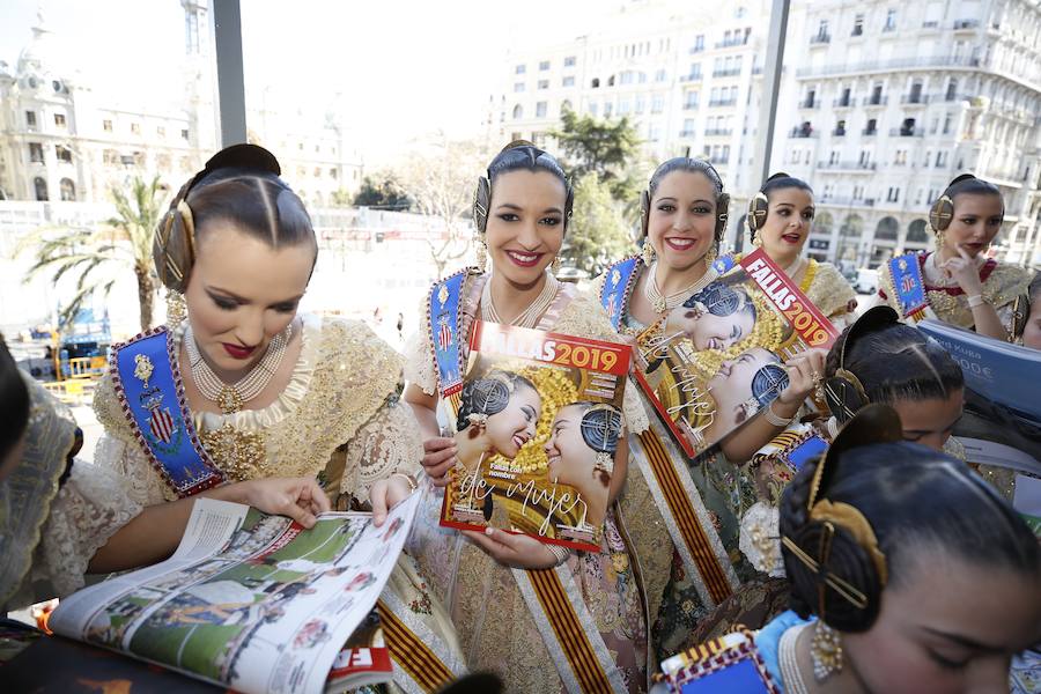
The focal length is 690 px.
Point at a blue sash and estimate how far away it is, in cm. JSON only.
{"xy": [161, 411], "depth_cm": 99.0}
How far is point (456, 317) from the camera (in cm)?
132.5
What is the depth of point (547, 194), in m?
1.258
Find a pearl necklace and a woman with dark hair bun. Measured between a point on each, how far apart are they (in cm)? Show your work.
Pearl necklace: at (243, 384), depth ≈ 103.5 cm
Woman with dark hair bun: at (965, 266), depth ≈ 194.0 cm
Difference across the image ≈ 168.6 cm
Depth difference = 194.0 - 103.5 = 90.5 cm
Straight-line distance = √(difference across the image² + depth difference²) = √(168.6² + 90.5²) = 191.4 cm
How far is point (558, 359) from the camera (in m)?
1.087
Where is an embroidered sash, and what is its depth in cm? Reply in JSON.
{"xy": [685, 515], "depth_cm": 143.1}
